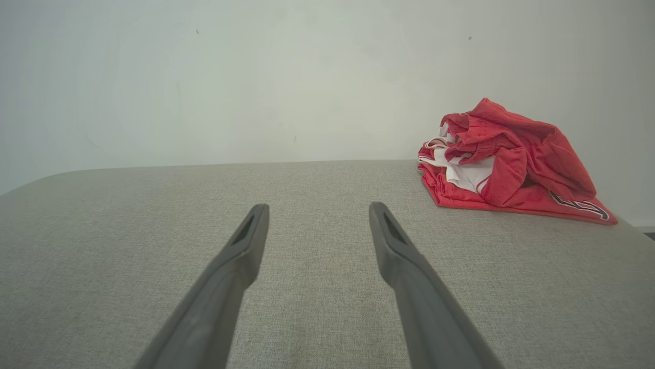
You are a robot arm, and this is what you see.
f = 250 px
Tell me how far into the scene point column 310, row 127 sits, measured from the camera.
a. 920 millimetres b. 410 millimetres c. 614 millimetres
c. 614 millimetres
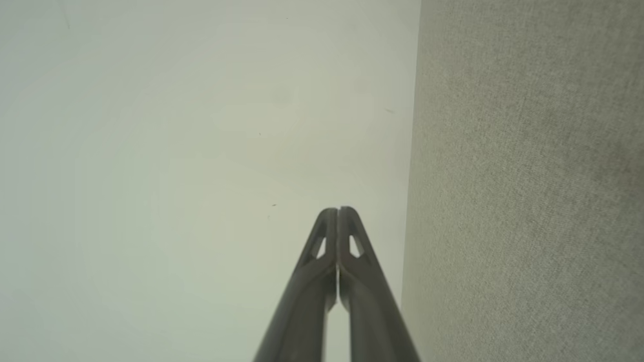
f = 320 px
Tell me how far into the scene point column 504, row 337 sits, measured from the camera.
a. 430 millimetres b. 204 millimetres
b. 204 millimetres
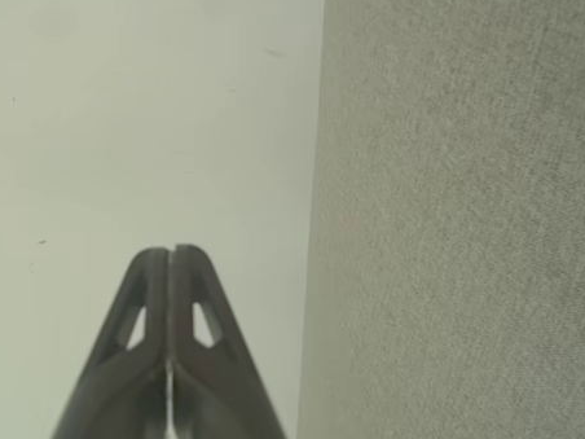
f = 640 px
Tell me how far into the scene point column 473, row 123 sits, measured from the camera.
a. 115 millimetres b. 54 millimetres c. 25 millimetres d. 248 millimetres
d. 248 millimetres
